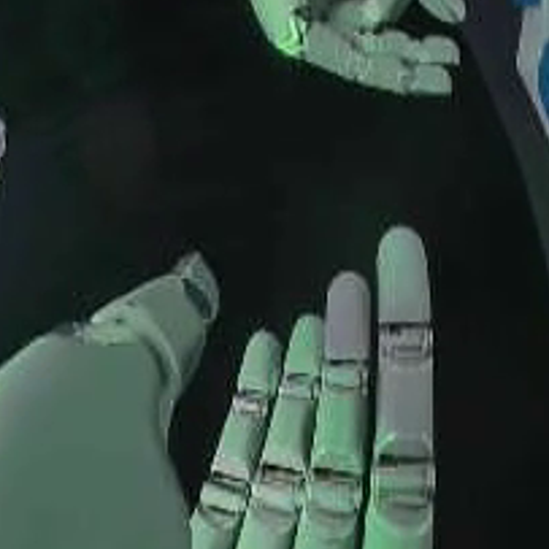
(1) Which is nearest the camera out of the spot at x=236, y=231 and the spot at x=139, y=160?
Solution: the spot at x=236, y=231
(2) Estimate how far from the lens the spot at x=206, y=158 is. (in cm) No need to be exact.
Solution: roughly 90 centimeters
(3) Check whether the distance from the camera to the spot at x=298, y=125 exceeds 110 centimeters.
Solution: no
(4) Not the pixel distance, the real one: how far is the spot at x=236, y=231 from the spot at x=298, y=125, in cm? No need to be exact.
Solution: roughly 26 centimeters
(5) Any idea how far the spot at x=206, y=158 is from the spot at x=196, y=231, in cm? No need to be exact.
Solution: roughly 18 centimeters
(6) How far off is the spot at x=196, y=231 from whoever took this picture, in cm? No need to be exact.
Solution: roughly 81 centimeters
